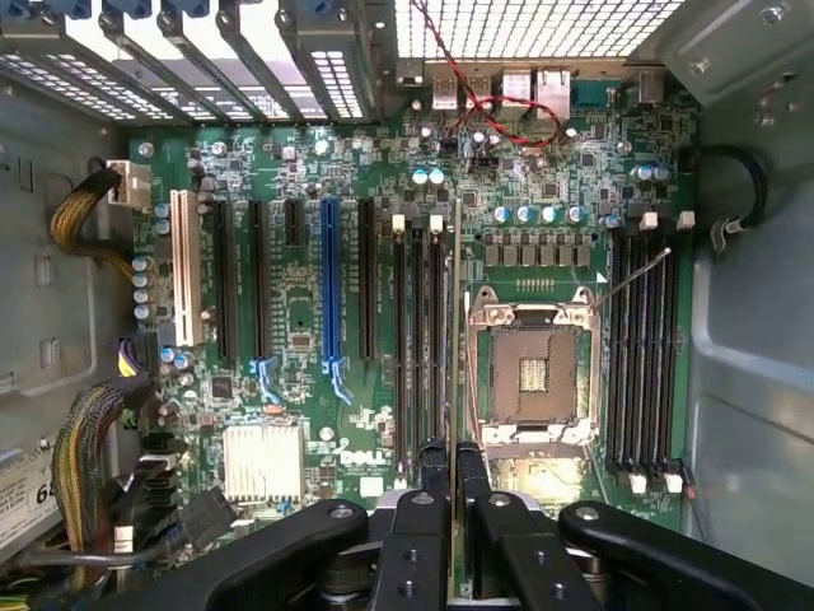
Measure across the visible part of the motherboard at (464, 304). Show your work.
Actual span ≈ 31.8 cm
Edges: (135, 305), (690, 304)
Apparent span = sqrt((690 - 135)^2 + (305 - 304)^2) = 555 px
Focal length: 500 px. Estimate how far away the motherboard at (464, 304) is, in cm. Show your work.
Depth = focal length * actual span / apparent span = 500 * 31.8 / 555 = 28.6 cm
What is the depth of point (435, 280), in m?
0.28
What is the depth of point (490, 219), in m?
0.28
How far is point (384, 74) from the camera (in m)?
0.26
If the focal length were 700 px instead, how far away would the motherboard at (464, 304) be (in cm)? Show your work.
Depth = focal length * actual span / apparent span = 700 * 31.8 / 555 = 40.1 cm
